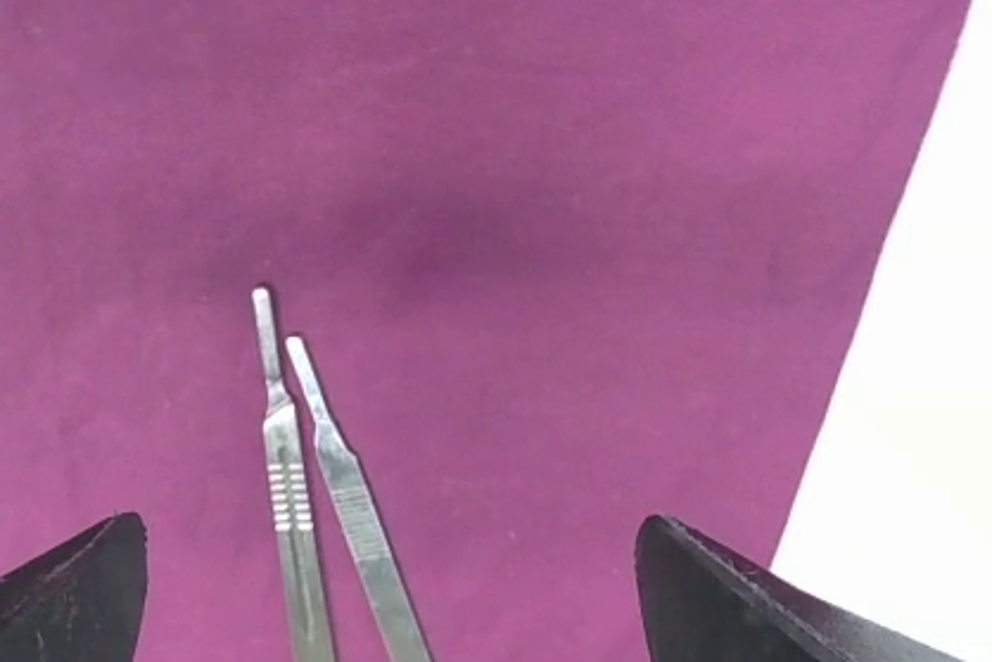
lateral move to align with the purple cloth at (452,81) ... right: 0.5 inches
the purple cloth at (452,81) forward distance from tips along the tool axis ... 3.4 inches
